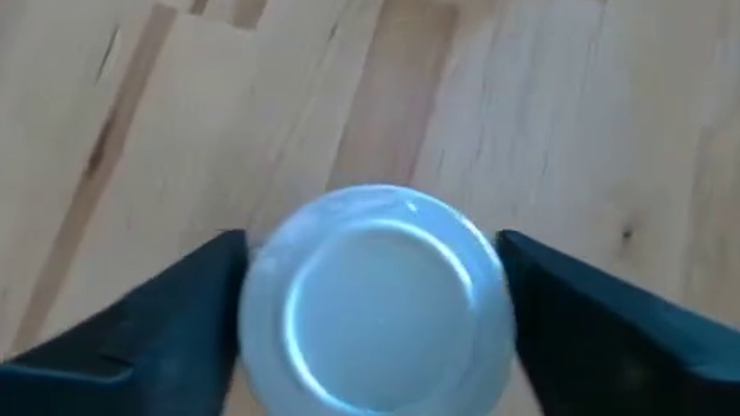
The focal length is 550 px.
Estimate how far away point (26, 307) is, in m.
0.189
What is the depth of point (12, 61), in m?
0.211
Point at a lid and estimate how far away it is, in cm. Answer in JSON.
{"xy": [378, 332], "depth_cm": 8.5}
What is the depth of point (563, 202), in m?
0.200
